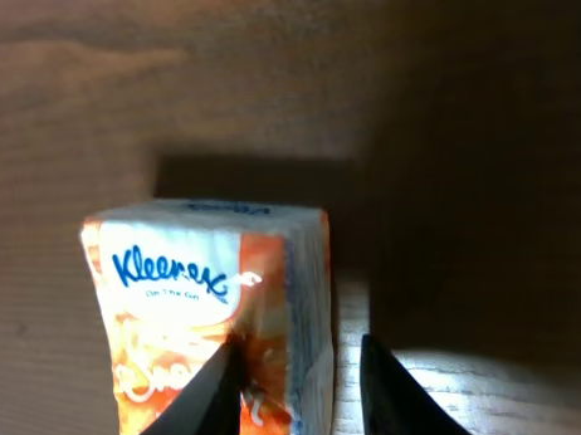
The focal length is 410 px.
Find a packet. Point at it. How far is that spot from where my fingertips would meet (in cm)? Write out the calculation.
Where the fingertips would meet: pixel (289, 374), depth ~ 9.5 cm
Packet: pixel (209, 268), depth ~ 8.6 cm
Forward = object depth - fingertip depth = 8.6 - 9.5 = -0.9 cm
Right of the fingertips ~ -1.7 cm
Down from the fingertips ~ -2.6 cm
Distance = sqrt(forward**2 + right**2 + down**2) = sqrt((-0.9)**2 + (-1.7)**2 + (-2.6)**2) = 3.2 cm
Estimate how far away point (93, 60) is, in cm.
11.1
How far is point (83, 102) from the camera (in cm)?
11.5
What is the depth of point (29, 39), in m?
0.12
